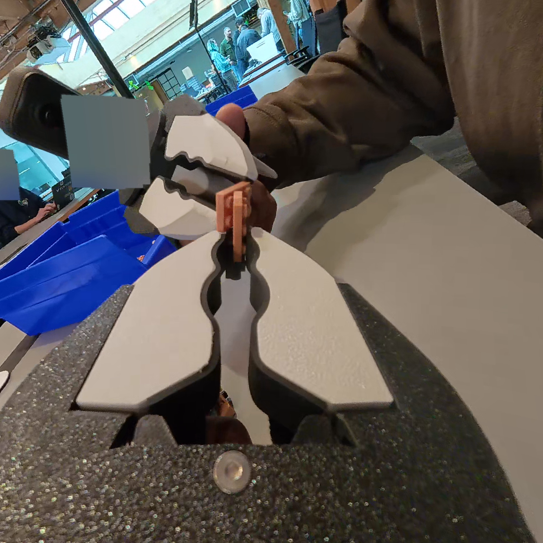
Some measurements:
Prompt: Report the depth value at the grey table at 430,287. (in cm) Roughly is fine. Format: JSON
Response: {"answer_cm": 23}

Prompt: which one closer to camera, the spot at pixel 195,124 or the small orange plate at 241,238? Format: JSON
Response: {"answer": "small orange plate at 241,238"}

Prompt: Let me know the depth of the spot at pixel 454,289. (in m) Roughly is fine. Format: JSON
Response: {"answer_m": 0.22}

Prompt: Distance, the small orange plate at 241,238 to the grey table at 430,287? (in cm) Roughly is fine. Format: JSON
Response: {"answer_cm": 16}

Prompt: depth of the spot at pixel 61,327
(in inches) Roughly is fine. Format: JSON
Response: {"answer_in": 17}

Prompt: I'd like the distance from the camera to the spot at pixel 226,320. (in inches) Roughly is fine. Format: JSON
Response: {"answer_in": 11}

